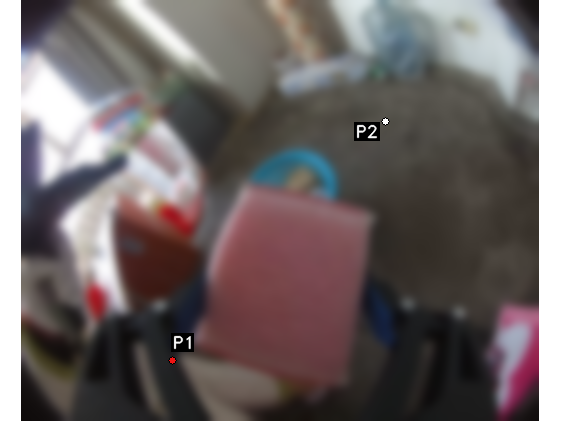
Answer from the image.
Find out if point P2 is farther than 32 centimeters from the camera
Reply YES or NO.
YES.

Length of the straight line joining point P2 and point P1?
Around 86.3 centimeters.

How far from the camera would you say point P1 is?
Around 4.3 centimeters.

